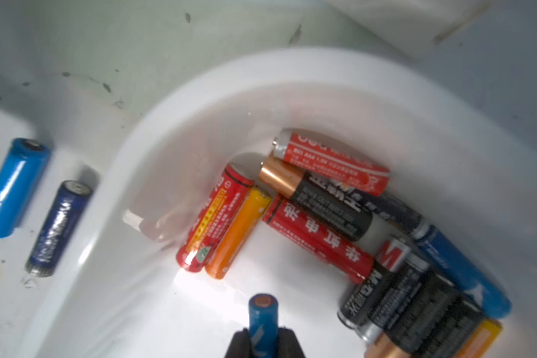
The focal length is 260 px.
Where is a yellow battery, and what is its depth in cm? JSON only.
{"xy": [257, 201], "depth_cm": 10.7}
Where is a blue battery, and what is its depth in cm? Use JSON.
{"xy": [28, 155], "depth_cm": 11.7}
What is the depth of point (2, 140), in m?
0.133
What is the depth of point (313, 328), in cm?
12.4
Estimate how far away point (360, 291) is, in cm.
11.1
